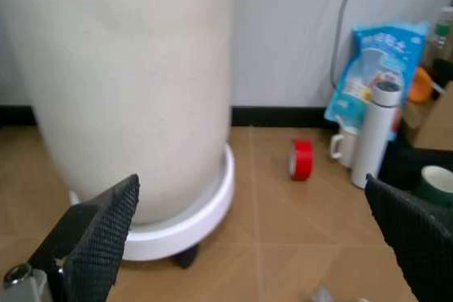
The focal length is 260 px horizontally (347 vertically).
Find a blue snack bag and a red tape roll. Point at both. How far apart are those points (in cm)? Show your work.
Blue snack bag: at (385, 59), depth ≈ 74.8 cm
Red tape roll: at (300, 159), depth ≈ 73.2 cm
Gap in the image plane ≈ 33.0 cm
Depth gap = 74.8 - 73.2 = 1.6 cm
Total distance = sqrt(gap in the image plane^2 + depth gap^2) = sqrt(33.0^2 + 1.6^2) = 33.0 cm
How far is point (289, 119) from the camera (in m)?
0.966
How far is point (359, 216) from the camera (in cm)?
69.1
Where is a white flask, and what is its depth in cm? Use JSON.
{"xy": [377, 133], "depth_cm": 67.7}
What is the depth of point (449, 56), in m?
0.770
